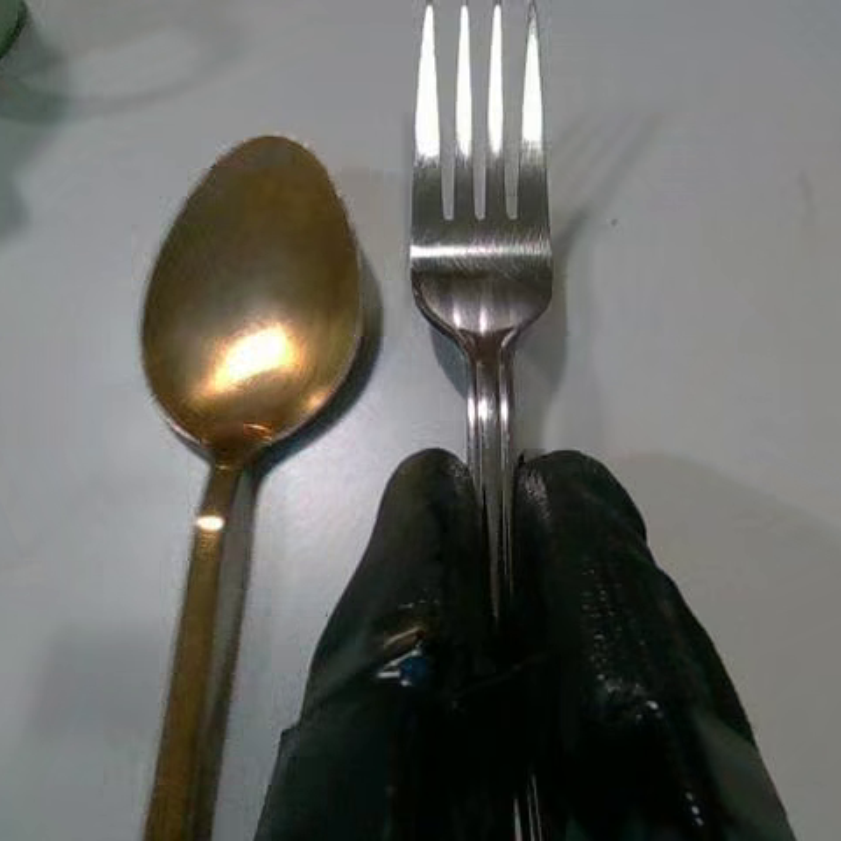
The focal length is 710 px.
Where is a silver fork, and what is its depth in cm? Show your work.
Location: (480, 267)
Edge pixels: (423, 310), (542, 310)
Apparent span = 542 - 423 = 119 px
Physical span ~ 2.0 cm
Depth = focal length * physical span / apparent span = 710 * 2.0 / 119 = 11.9 cm
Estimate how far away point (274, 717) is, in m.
0.102
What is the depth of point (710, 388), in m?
0.122
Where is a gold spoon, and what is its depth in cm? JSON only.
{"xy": [251, 332], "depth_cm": 11.9}
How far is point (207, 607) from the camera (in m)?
0.105
